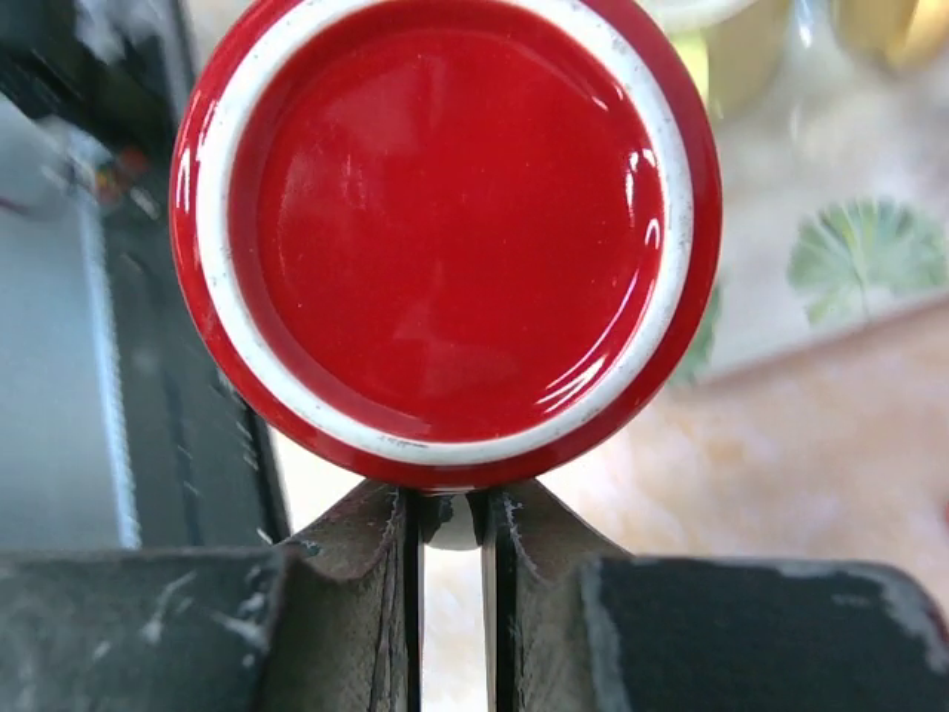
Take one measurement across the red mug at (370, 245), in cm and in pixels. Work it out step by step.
Real size: about 7.7 cm
Edges: (174, 245), (718, 245)
Size in the image = 718 - 174 = 544 px
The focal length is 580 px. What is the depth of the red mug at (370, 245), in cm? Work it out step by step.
Distance = focal length * real size / size in the image = 580 * 7.7 / 544 = 8.2 cm
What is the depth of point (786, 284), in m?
0.304
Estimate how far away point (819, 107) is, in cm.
31.1
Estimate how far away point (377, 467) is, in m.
0.089
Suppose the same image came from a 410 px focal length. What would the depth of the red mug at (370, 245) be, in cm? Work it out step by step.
Distance = focal length * real size / size in the image = 410 * 7.7 / 544 = 5.8 cm
